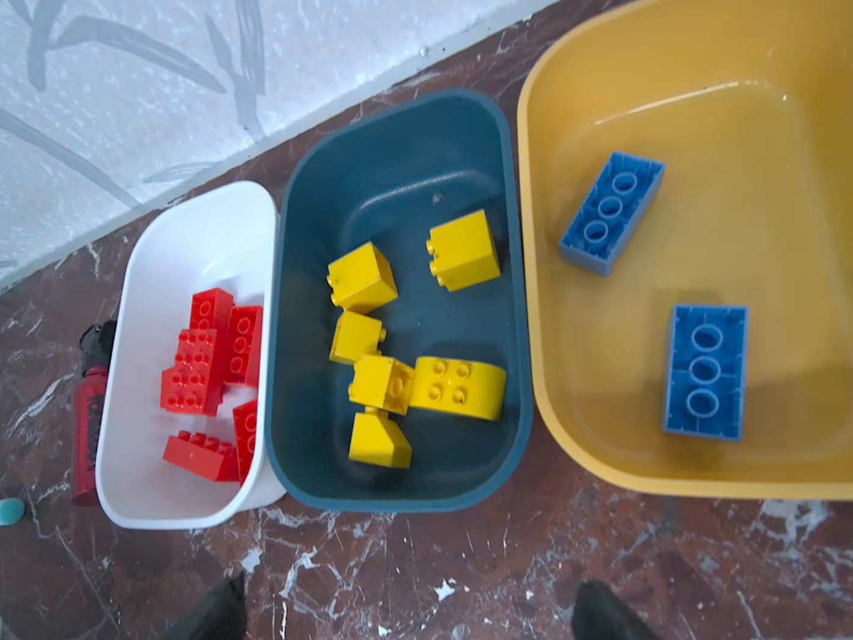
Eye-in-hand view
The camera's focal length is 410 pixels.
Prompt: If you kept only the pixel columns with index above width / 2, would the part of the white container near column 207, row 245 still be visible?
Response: no

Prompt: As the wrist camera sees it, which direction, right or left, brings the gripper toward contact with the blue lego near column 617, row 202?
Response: right

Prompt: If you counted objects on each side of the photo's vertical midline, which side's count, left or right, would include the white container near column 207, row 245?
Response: left

